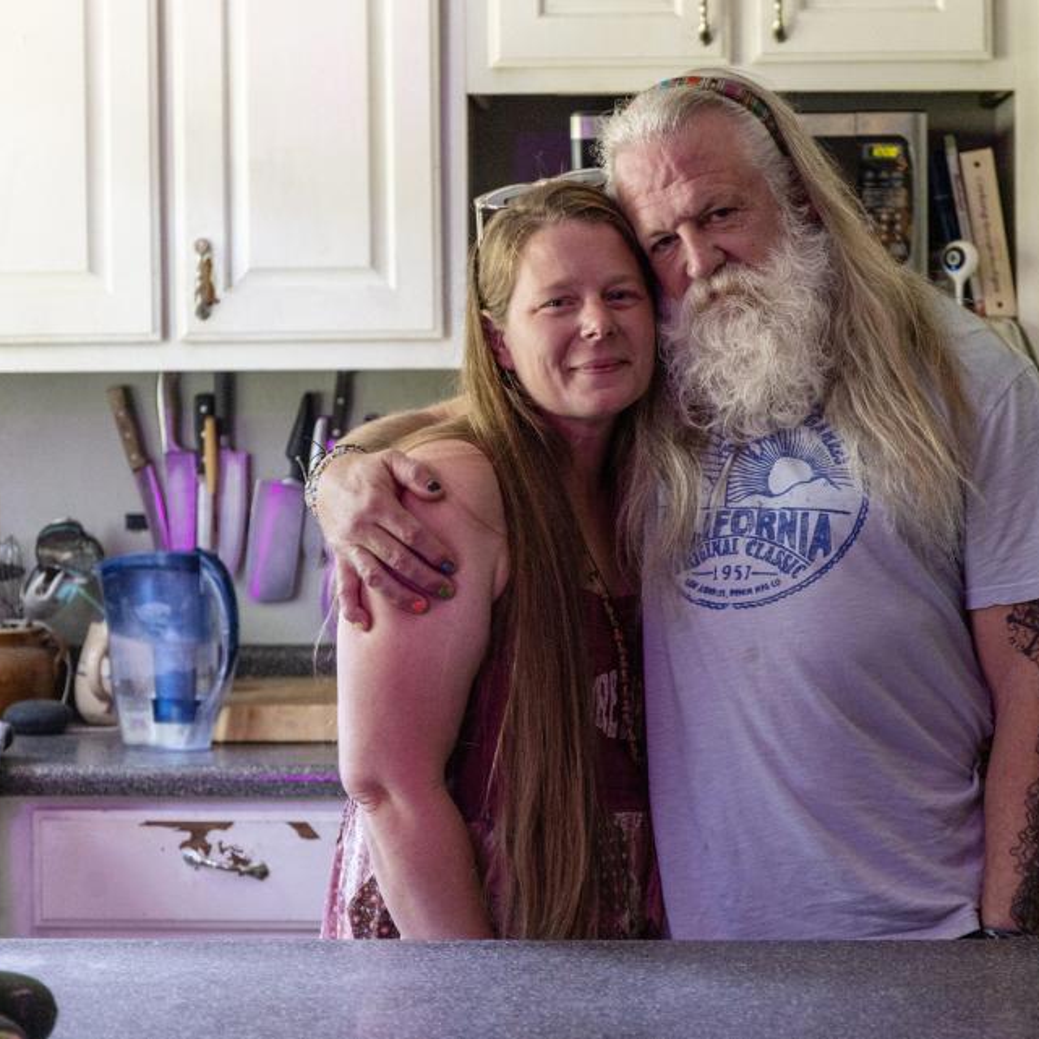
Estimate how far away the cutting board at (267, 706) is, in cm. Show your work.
Edge pixels: (220, 711), (336, 711)
Physical span ≈ 18.1 cm
Span in the image = 336 - 220 = 116 px
Focal length ≈ 1770 px
Distance from the camera = focal length × physical span / span in the image = 1770 × 18.1 / 116 = 276.2 cm
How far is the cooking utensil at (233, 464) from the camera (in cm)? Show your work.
Edge pixels: (233, 373), (235, 577)
Physical span ≈ 35.9 cm
Span in the image = √((235 - 233)² + (577 - 373)²) = 204 px
Distance from the camera = focal length × physical span / span in the image = 1770 × 35.9 / 204 = 311.5 cm
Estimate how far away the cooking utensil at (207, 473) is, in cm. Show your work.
Edge pixels: (211, 395), (205, 551)
Physical span ≈ 27.5 cm
Span in the image = √((211 - 205)² + (551 - 395)²) = 156 px
Distance from the camera = focal length × physical span / span in the image = 1770 × 27.5 / 156 = 312.0 cm
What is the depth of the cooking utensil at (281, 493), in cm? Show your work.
Edge pixels: (304, 393), (282, 603)
Physical span ≈ 37.3 cm
Span in the image = √((304 - 282)² + (603 - 393)²) = 211 px
Distance from the camera = focal length × physical span / span in the image = 1770 × 37.3 / 211 = 312.9 cm
